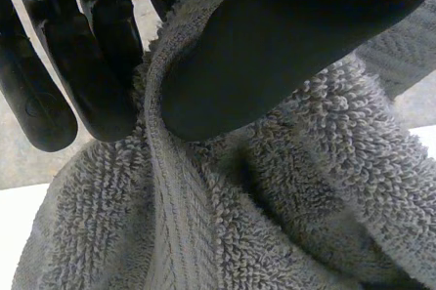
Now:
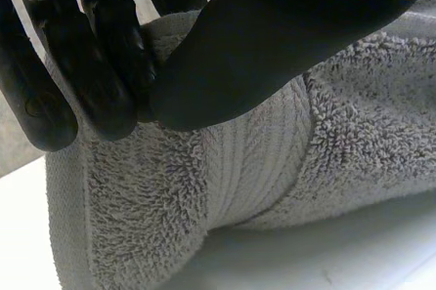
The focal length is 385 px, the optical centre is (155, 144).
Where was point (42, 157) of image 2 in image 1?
hidden
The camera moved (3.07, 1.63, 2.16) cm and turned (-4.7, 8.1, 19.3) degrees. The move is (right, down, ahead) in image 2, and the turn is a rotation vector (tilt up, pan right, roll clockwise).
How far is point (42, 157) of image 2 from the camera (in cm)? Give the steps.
Match in image 1: hidden, so can't triangulate
Estimated depth: about 63.0 cm
